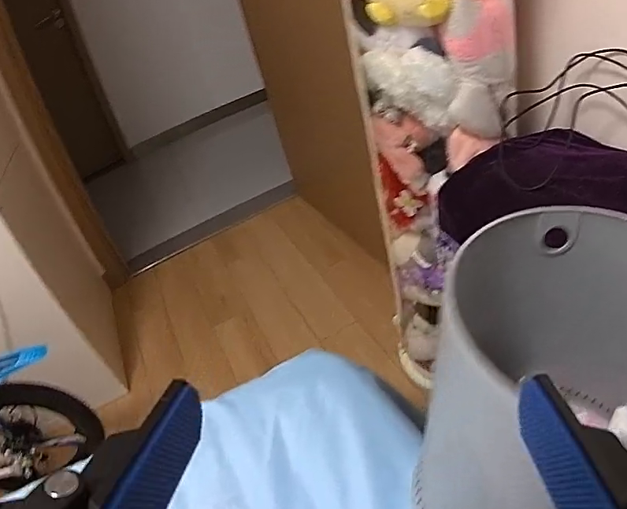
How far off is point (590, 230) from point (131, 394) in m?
1.311

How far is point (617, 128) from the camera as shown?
0.597 m

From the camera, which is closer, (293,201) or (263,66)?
(263,66)

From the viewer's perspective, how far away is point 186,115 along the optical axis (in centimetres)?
274.9

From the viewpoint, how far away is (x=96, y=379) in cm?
124.8

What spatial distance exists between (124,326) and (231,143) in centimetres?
128.0

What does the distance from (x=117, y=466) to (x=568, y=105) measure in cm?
78.1

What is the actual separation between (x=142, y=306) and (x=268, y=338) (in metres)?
0.547

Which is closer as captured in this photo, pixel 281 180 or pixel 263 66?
pixel 263 66

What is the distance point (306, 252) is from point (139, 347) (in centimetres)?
63.9

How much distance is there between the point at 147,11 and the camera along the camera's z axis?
7.586ft

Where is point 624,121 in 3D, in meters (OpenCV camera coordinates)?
(0.449, -0.198, 0.580)

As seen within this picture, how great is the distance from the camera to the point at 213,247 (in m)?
1.787

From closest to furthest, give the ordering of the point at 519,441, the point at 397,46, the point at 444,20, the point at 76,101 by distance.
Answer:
the point at 519,441 → the point at 444,20 → the point at 397,46 → the point at 76,101

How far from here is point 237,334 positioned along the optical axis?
1402 mm

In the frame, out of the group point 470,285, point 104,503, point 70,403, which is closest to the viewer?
point 104,503

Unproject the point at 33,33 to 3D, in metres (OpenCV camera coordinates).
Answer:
(-1.535, -1.176, 2.084)

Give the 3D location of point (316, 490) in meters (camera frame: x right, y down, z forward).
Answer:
(-0.001, 0.254, 0.476)

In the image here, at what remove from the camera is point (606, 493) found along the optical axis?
0.065 m

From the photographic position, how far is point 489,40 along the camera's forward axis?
580mm

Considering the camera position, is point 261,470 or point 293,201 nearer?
point 261,470

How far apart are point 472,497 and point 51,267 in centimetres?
120.8

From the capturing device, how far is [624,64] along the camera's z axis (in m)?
0.529
